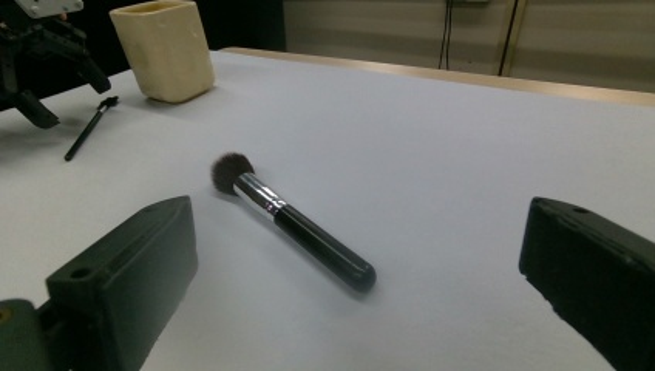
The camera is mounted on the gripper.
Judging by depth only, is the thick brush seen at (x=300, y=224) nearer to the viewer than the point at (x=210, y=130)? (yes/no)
yes
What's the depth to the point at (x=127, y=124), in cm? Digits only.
39.4
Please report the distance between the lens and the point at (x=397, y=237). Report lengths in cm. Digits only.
21.8
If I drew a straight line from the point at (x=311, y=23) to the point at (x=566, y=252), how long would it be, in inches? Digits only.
70.8
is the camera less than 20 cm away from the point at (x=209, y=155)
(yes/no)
no
